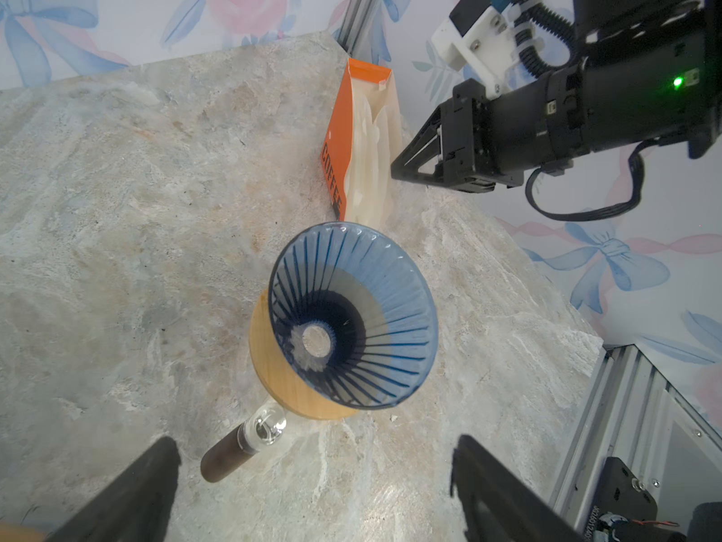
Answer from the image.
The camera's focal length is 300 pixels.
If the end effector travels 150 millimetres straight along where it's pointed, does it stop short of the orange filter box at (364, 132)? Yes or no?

Yes.

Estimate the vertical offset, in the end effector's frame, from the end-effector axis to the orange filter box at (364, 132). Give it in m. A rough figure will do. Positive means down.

-0.07

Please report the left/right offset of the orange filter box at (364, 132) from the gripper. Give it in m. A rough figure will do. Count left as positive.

-0.06

